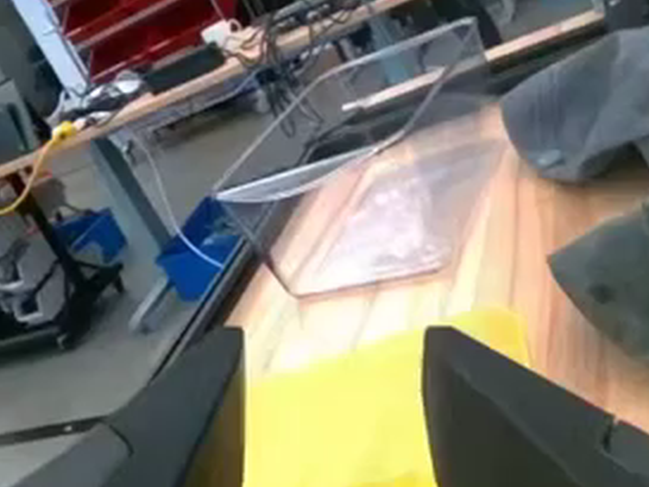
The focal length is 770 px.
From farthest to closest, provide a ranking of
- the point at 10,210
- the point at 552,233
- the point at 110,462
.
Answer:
1. the point at 10,210
2. the point at 552,233
3. the point at 110,462

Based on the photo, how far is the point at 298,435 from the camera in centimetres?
36.9

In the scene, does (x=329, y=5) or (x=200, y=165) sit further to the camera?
(x=200, y=165)

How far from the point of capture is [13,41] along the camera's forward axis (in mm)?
4903

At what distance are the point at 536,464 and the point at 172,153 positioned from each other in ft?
15.22

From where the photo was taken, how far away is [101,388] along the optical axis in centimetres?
272.7

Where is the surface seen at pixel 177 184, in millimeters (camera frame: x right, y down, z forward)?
(-770, -308, 3945)

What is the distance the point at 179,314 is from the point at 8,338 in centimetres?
84.9

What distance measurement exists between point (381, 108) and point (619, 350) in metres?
0.47

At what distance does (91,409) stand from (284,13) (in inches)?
58.34

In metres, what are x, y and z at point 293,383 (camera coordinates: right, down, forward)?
(-0.015, 0.065, 0.357)

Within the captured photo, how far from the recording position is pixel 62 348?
10.617 ft

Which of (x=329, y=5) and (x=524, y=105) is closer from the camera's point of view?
(x=524, y=105)

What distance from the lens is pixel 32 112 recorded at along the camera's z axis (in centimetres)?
269.5

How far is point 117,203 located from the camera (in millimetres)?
3201

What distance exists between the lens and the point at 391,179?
0.49 m

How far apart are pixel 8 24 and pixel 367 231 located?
5.09 meters

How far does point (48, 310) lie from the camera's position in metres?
3.17

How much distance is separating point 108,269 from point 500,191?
3129mm

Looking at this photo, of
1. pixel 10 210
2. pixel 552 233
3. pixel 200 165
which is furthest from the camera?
pixel 200 165

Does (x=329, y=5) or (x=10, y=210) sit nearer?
(x=329, y=5)

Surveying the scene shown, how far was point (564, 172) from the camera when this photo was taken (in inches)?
20.78

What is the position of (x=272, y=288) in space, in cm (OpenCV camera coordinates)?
(-4.3, 3.6, 61.0)
